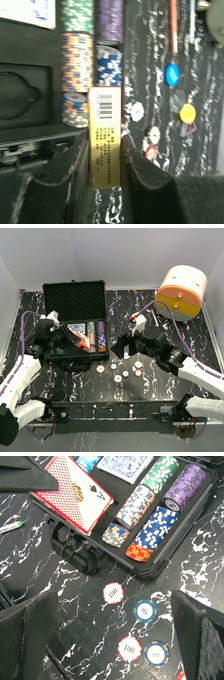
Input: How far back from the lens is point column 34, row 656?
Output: Looks like 11.3 centimetres.
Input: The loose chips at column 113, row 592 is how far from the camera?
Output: 36.8 centimetres, roughly.
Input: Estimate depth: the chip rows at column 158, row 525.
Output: The depth is 30.6 centimetres.
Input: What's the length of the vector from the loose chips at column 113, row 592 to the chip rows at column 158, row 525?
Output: Close to 14.3 centimetres.
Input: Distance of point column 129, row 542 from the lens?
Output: Somewhere near 33.0 centimetres.
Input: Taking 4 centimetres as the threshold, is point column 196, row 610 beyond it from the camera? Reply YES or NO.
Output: YES
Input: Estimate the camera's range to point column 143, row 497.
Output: The depth is 32.7 centimetres.
